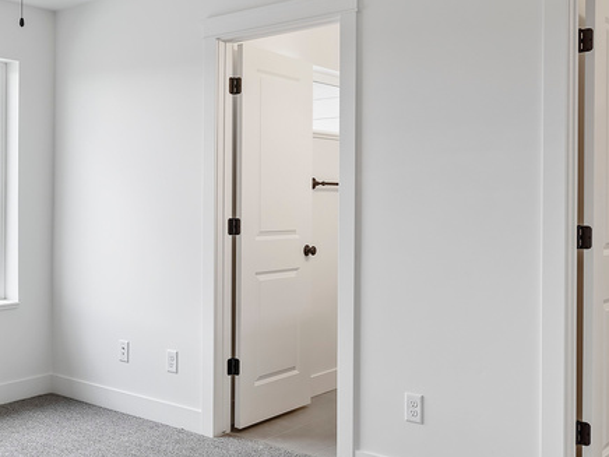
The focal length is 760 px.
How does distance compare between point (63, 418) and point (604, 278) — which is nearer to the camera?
point (604, 278)

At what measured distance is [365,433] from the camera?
349cm

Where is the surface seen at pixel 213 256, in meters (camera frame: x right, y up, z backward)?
(-0.49, -0.15, -4.00)

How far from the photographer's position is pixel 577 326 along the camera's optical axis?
10.4 ft

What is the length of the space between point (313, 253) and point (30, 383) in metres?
1.95

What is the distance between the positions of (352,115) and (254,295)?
4.09 feet

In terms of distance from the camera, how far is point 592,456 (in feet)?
10.4

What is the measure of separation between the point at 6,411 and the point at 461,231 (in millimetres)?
2777

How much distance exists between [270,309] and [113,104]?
1.52 meters

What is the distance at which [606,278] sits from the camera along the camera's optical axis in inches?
128

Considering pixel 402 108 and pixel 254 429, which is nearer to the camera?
pixel 402 108

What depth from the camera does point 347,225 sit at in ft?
11.4

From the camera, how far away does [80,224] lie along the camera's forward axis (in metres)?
4.58

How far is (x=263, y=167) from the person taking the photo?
424cm

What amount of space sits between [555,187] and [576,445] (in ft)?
3.24

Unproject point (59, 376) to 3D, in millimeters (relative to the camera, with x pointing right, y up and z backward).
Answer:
(-1572, -950, -4697)

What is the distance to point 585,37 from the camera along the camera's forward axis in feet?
10.0

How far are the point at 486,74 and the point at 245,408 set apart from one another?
2143 mm

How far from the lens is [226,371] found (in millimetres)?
4076

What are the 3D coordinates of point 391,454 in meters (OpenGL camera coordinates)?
(0.36, -0.98, -3.42)

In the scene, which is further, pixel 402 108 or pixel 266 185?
pixel 266 185
